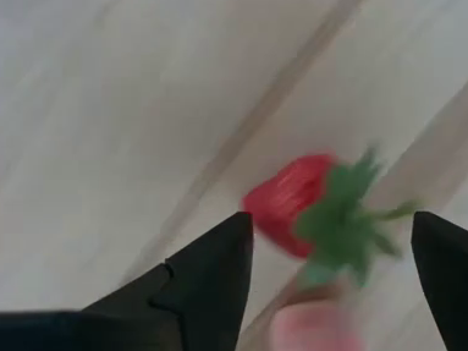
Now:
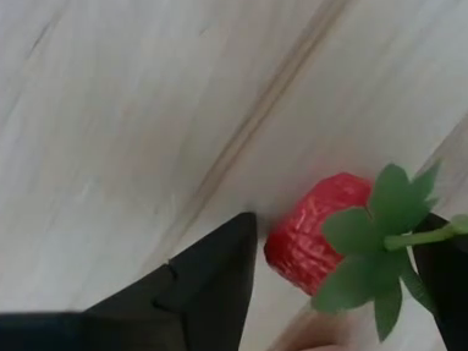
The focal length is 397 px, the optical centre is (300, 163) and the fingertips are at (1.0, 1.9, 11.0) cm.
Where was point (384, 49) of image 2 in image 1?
[383, 46]
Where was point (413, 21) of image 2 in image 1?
[409, 23]
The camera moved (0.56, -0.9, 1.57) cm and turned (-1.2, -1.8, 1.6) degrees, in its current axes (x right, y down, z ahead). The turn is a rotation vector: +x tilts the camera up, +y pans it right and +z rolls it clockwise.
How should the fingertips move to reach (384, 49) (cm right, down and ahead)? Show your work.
Same point in image 1: (383, 46)
Lens distortion: small
Without the rotation = (383, 46) rotated by (1.2, 1.8, -1.6) degrees = (393, 34)
Shift in y = 34 - 49 = -15 px
Pixels from centre = 34 - 163 = -129 px
Depth = (focal length * move down - pixels from centre * move ahead) / shift = (397 * (-0.9) - (-129) * 1.57) / (-15) = (-357.3 - (-202.53)) / (-15) = -154.77 / (-15) = 10.3 cm
Right of the camera = (x - centre x) * depth / focal length = (384 - 300) * 10.3 / 397 = 2.2 cm
Down from the camera = (y - centre y) * depth / focal length = (49 - 163) * 10.3 / 397 = -3.0 cm
Offset = (right, down, depth) - fingertips = (2.2, -3.0, 10.3) - (1.0, 1.9, 11.0) = (1.2, -4.9, -0.7) cm
Between the fingers? no
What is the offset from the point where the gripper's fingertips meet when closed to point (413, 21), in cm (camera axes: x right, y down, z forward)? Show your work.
Same point in image 1: (409, 23)
Lens distortion: small
Without the rotation = (409, 23) rotated by (1.2, 1.8, -1.6) degrees = (419, 9)
Shift in y = 9 - 21 = -12 px
Pixels from centre = 9 - 163 = -154 px
Depth = (focal length * move down - pixels from centre * move ahead) / shift = (397 * (-0.9) - (-154) * 1.57) / (-12) = (-357.3 - (-241.78)) / (-12) = -115.52 / (-12) = 9.6 cm
Right of the camera = (x - centre x) * depth / focal length = (413 - 300) * 9.6 / 397 = 2.7 cm
Down from the camera = (y - centre y) * depth / focal length = (21 - 163) * 9.6 / 397 = -3.4 cm
Offset = (right, down, depth) - fingertips = (2.7, -3.4, 9.6) - (1.0, 1.9, 11.0) = (1.7, -5.3, -1.4) cm
Between the fingers? no
